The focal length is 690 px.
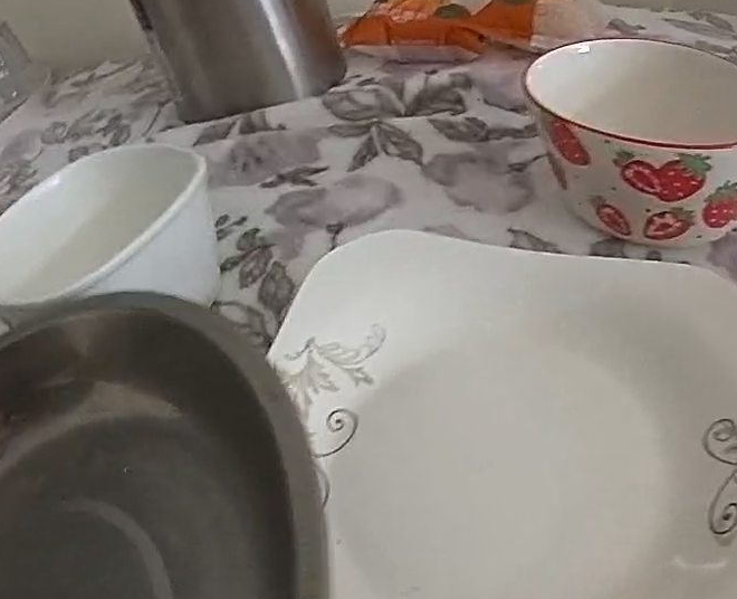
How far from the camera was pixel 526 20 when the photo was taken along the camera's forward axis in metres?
0.422

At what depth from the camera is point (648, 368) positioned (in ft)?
0.718

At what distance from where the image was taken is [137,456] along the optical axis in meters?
0.170

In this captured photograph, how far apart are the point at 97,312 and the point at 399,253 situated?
11.6cm

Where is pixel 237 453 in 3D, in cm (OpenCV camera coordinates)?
(-3.0, 3.5, 15.2)

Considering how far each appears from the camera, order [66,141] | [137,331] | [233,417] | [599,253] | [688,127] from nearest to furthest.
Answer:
[233,417]
[137,331]
[599,253]
[688,127]
[66,141]

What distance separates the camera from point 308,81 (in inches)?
17.61

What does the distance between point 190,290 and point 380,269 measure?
83mm

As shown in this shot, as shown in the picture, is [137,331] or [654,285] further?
[654,285]

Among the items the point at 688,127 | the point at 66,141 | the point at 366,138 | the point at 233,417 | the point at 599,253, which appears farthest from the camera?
the point at 66,141

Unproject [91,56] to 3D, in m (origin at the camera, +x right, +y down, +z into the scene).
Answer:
(-0.291, -0.286, 0.691)

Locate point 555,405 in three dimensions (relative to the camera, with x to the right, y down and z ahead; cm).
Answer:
(6.2, 3.2, 22.0)

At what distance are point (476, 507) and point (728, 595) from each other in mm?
80

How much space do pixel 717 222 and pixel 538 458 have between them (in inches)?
5.39

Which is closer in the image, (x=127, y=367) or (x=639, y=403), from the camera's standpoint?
(x=127, y=367)

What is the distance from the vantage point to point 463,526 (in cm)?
19.3

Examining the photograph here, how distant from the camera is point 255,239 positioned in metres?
0.336

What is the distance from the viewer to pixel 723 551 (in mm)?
157

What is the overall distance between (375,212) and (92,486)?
20.1 centimetres

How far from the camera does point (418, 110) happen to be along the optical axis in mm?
403

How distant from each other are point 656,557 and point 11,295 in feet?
0.928

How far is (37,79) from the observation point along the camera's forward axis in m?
0.636

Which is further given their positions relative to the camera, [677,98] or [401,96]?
[401,96]
